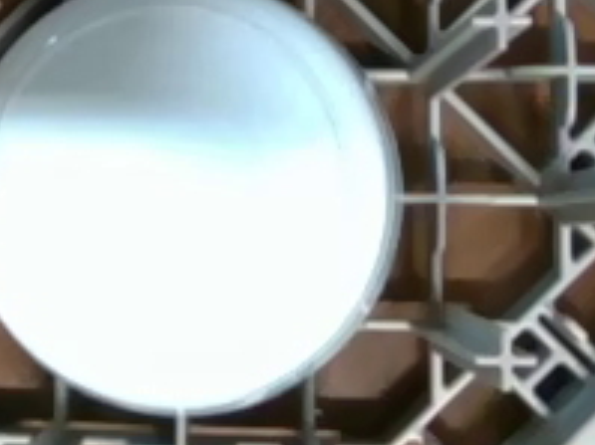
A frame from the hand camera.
Which lies at a shorter distance from the camera: point (76, 129) or point (378, 356)? Answer in a sentence. -> Between point (76, 129) and point (378, 356), the one closer to the camera is point (76, 129).
what depth is point (312, 428) at
[cm] Tell me briefly. -> From the lens, point (312, 428) is about 30.4cm away.
Estimate depth: point (43, 273). [cm] Tell me briefly. -> The photo places point (43, 273) at a depth of 21.8cm.
distance camera point (222, 207)
[cm] Answer in a sentence. -> The distance from the camera to point (222, 207) comes out to 21.9cm.
Estimate the camera's range to point (43, 82). [cm] Tell me briefly. -> Point (43, 82) appears at a camera distance of 21.6cm.
I want to know how far point (58, 180) is from the camera. [cm] Answer in a sentence. -> Relative to the camera, point (58, 180) sits at a depth of 21.6cm.
